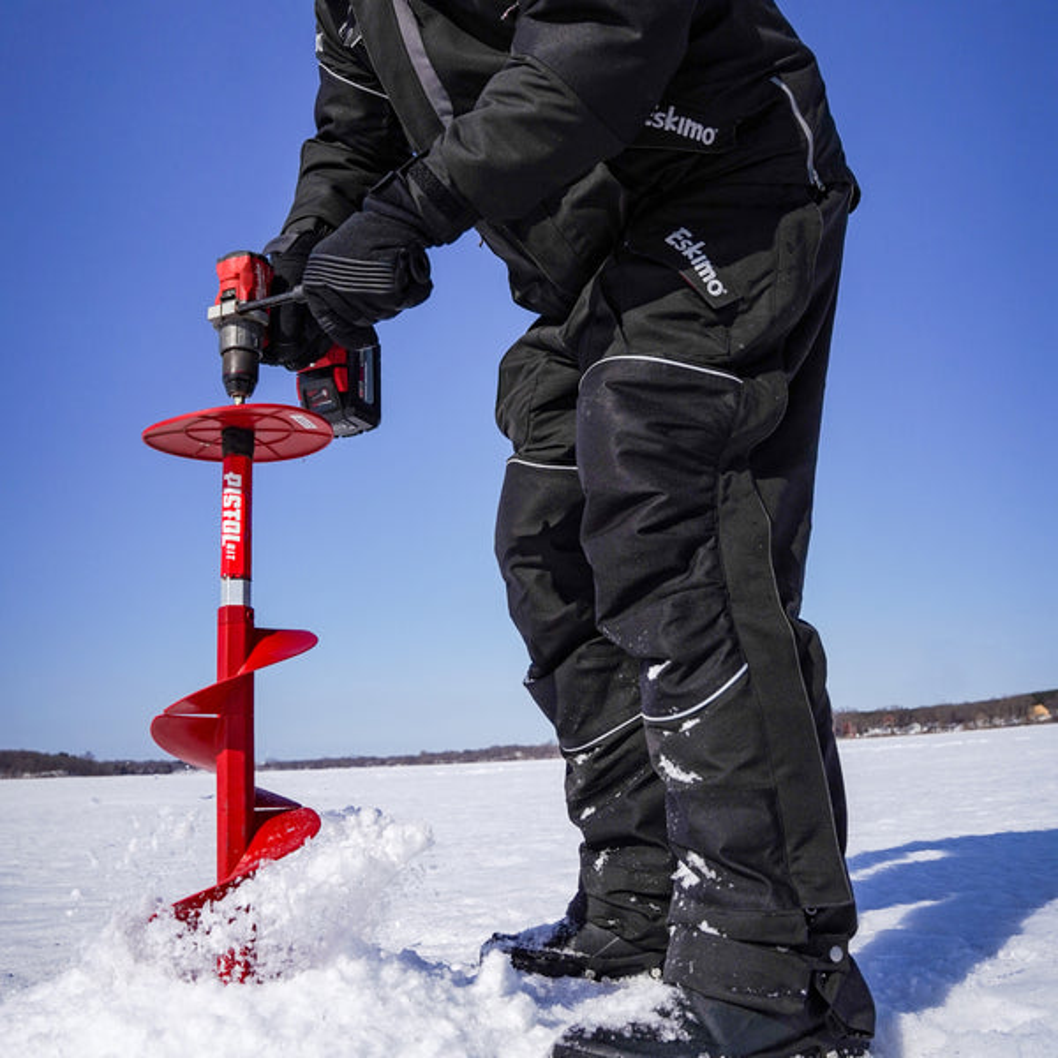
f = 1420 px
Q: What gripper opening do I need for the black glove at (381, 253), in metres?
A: ~0.12 m
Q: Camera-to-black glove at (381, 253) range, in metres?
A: ~1.57 m
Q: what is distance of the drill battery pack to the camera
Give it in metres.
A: ~1.93 m
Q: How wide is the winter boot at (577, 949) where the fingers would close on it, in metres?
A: ~0.10 m
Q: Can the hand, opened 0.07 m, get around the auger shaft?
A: yes
